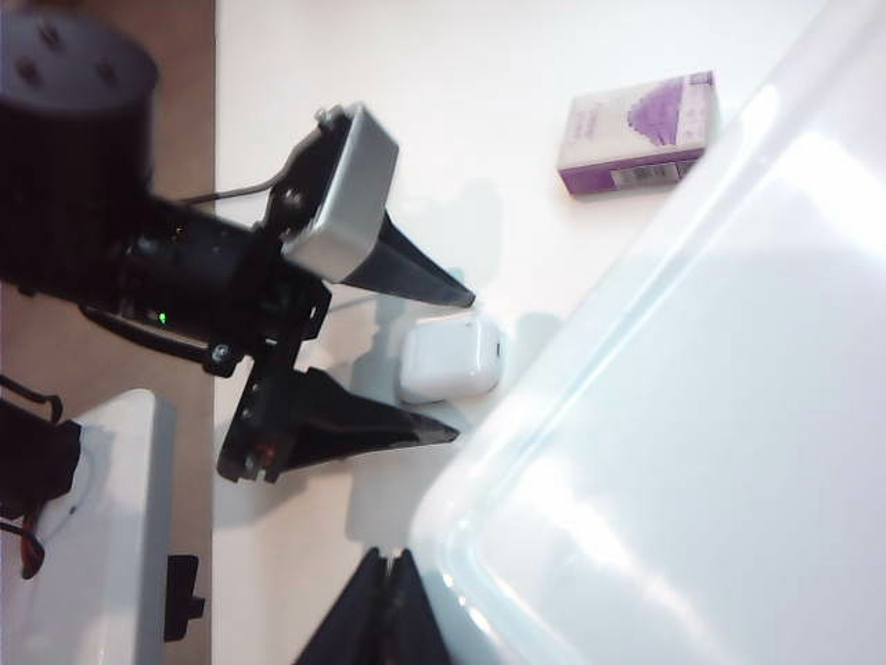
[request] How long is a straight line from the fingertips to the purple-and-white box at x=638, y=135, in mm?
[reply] 281 mm
